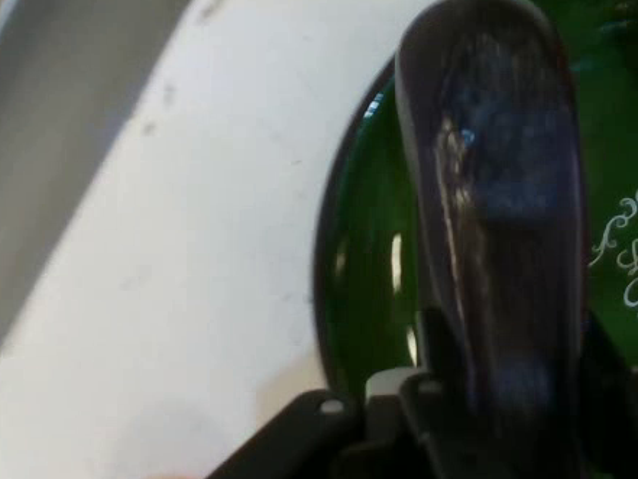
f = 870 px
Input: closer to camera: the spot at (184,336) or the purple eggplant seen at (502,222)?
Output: the purple eggplant seen at (502,222)
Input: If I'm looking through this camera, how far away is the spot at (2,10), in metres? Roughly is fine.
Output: 0.44 metres
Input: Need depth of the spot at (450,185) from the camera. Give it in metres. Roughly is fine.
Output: 0.16 metres
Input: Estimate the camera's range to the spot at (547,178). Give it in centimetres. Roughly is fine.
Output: 16 centimetres
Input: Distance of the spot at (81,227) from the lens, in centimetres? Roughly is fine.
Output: 35 centimetres
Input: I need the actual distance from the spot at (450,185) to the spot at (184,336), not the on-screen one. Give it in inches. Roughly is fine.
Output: 8 inches
